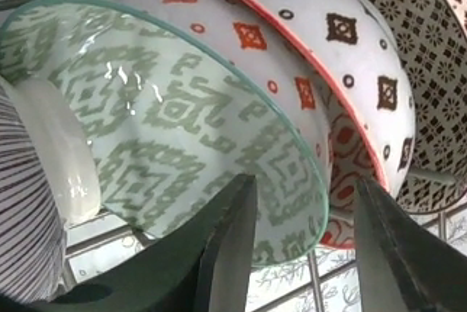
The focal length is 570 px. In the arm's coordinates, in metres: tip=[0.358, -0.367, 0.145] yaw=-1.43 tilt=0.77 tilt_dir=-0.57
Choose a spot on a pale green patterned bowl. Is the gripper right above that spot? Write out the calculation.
Pale green patterned bowl: pixel (176, 121)
Going straight down, the gripper lands at: (176, 101)
Offset right in the image ≈ 0.000 m
Offset up in the image ≈ -0.009 m
Image right, in the arm's axes = (cos(yaw), sin(yaw)) = (cos(-1.43), sin(-1.43)) = (0.140, -0.990)
Image up, in the arm's axes = (-sin(yaw), cos(yaw)) = (0.990, 0.140)
Move = offset right · image right + offset up · image up = 0.000 · (0.140, -0.990) + (-0.009) · (0.990, 0.140) = (-0.009, -0.001) m
New position = tip + move = (0.358, -0.367) + (-0.009, -0.001) = (0.349, -0.368) m
Distance to move = √((-0.009)² + (-0.001)²) = 0.009 m
Lined up (within 0.02 m)? 0.009 < 0.02, so yes
